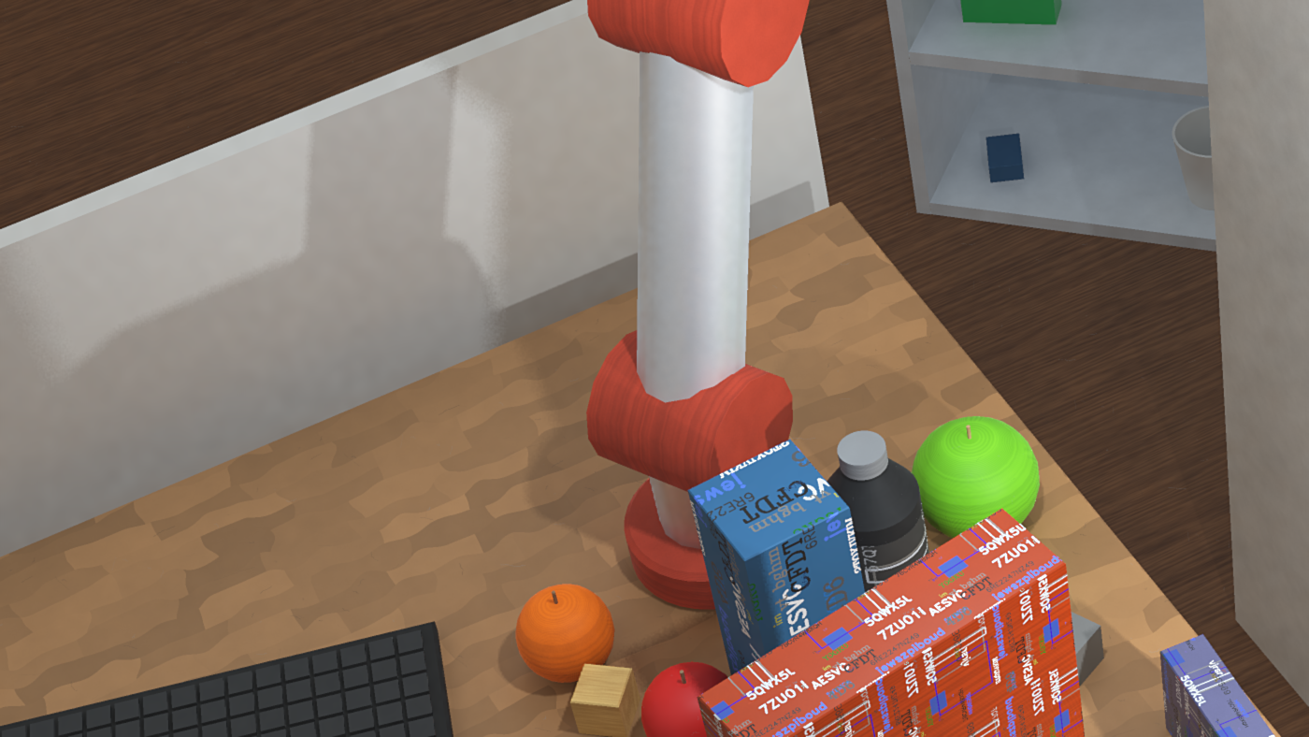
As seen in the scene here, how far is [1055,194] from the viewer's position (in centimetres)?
314.7

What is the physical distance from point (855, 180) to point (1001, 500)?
4.693 feet

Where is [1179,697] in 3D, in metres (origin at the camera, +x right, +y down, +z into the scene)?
(0.309, 0.193, 1.705)

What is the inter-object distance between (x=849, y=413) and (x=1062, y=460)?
92.1cm

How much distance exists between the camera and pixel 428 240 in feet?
6.911

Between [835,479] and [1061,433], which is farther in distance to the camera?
[1061,433]

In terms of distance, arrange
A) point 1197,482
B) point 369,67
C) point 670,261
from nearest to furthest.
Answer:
point 670,261 < point 1197,482 < point 369,67

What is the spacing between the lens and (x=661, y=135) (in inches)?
67.86

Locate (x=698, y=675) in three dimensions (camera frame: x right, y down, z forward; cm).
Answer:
(2.7, 18.8, 177.7)

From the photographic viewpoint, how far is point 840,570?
169.5 cm

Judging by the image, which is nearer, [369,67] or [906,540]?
[906,540]

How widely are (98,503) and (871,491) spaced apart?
64.2 centimetres

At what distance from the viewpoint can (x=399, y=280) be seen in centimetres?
211.7

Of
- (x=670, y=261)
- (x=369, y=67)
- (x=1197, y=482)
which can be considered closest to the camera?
(x=670, y=261)

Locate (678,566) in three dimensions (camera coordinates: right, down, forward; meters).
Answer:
(0.015, 0.128, 1.877)

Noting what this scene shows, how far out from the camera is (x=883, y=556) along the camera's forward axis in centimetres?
180.2

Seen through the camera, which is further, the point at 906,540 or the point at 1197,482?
the point at 1197,482

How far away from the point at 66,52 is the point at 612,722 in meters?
2.109

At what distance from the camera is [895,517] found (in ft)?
5.863

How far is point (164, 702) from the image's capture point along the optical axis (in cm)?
189.2

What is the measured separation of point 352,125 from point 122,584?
1.164 ft

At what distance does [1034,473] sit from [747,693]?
19.23 inches

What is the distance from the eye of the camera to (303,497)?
2035mm
